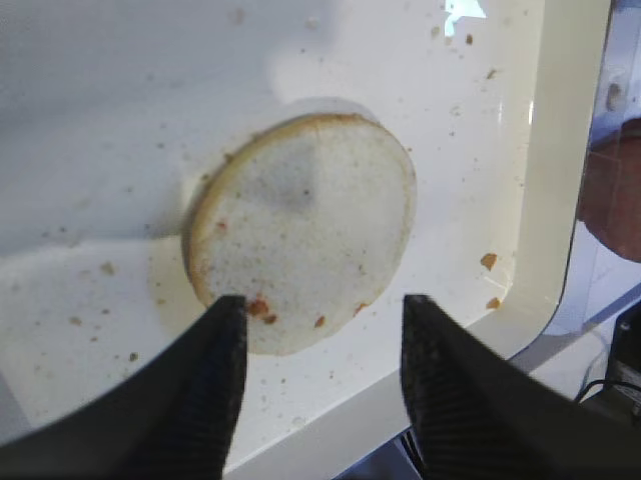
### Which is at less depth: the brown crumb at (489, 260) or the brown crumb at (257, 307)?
brown crumb at (257, 307)

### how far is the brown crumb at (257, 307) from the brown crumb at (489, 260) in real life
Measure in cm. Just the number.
14.2

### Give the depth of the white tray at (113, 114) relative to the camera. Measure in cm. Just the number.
13.3

